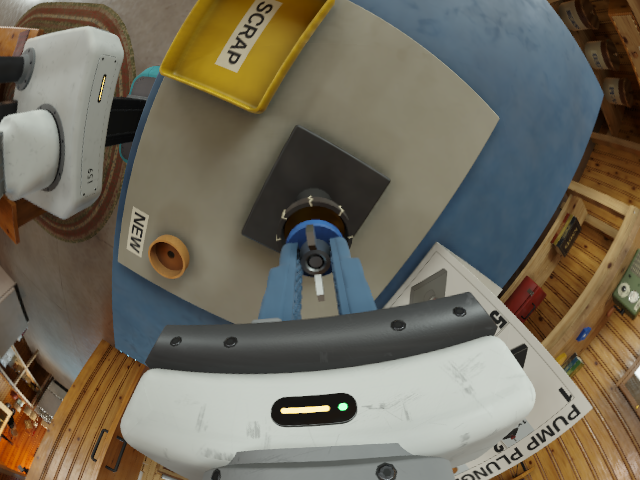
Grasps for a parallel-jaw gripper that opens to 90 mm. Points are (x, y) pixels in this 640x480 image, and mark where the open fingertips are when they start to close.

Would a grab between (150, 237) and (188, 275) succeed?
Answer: Yes

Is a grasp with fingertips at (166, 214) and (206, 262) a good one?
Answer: No

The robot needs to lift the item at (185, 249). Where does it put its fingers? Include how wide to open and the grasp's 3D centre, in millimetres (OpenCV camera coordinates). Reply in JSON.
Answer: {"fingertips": [[151, 232], [191, 275]], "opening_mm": 78, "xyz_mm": [-191, 19, 283]}

